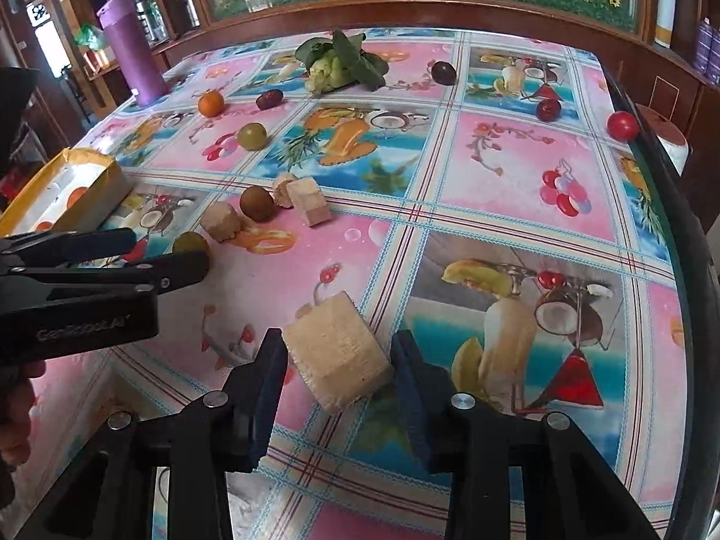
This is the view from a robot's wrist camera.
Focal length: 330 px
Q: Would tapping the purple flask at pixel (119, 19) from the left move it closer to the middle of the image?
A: yes
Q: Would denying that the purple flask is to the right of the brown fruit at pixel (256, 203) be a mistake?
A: no
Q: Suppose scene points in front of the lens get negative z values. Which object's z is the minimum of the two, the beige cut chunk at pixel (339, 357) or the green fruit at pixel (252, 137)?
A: the green fruit
